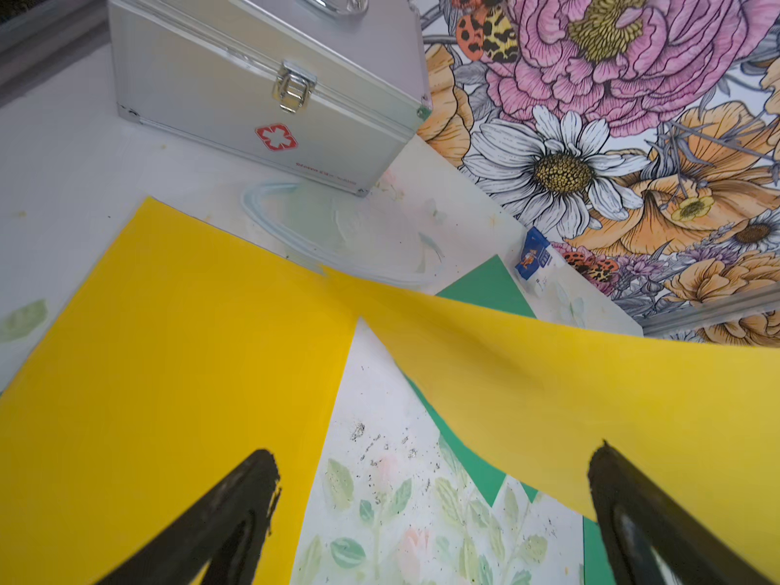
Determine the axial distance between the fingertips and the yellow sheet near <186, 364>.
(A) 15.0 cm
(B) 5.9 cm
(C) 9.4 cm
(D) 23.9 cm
(A)
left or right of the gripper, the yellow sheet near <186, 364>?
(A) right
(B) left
(B)
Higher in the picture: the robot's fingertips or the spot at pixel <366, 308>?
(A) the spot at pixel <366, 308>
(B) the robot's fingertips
(A)
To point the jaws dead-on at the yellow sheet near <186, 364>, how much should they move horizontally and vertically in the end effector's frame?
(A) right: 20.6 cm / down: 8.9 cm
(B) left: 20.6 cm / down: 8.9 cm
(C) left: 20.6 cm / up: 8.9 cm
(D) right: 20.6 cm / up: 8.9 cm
(B)
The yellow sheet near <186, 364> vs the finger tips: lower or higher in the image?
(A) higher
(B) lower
(A)
